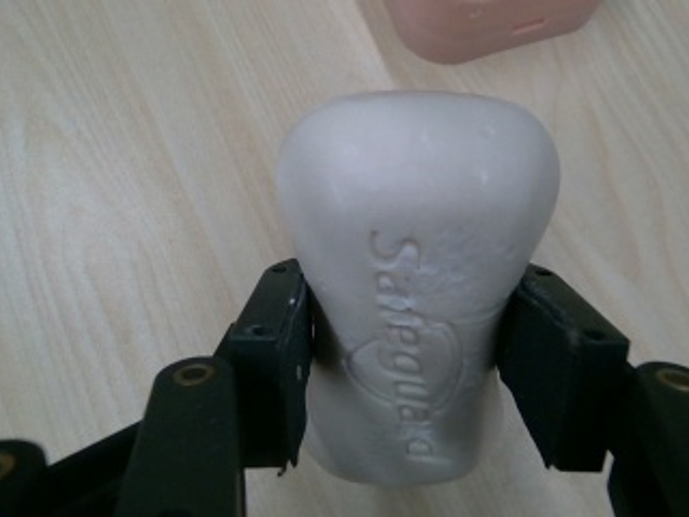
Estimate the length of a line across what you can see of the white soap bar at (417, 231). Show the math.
Physical size ≈ 7.0 cm
Edges: (417, 93), (417, 483)
Size in pixels = 483 - 93 = 390 px
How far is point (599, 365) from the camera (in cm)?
6.7
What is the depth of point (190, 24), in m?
0.173
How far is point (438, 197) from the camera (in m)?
0.067
